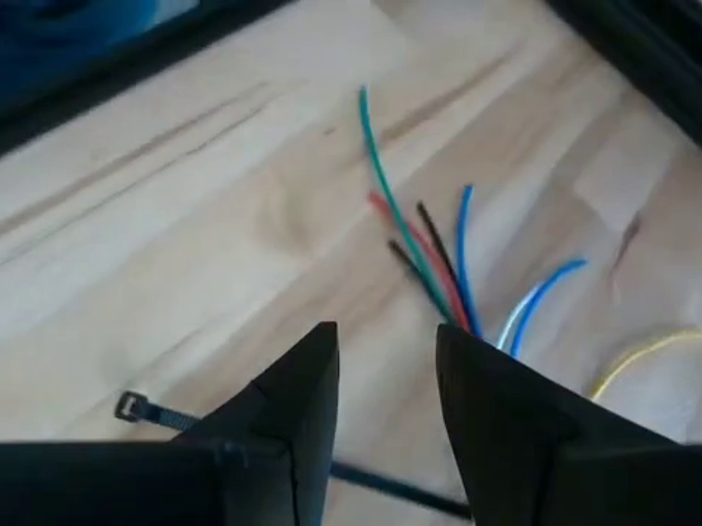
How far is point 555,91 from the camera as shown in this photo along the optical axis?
248mm

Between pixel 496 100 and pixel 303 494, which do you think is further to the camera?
pixel 496 100

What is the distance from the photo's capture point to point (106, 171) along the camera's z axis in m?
0.17

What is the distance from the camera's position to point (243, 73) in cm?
19.6

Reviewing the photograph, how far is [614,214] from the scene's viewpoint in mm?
229

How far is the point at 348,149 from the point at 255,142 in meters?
0.04

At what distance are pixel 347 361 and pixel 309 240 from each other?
0.05 metres

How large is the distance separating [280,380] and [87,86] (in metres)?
0.16

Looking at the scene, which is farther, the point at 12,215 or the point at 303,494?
the point at 12,215

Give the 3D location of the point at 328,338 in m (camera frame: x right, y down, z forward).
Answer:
(-0.004, 0.015, 0.092)

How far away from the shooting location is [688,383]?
20.6cm

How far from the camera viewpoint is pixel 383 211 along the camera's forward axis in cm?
19.2

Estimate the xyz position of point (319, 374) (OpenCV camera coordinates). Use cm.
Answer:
(-0.5, 1.8, 7.5)

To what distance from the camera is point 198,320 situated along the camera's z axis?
15.7cm

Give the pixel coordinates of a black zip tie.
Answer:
(135, 406)

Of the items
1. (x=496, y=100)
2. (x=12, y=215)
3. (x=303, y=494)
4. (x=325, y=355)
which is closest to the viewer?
(x=303, y=494)

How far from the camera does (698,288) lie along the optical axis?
228 millimetres

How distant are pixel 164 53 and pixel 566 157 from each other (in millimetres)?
189
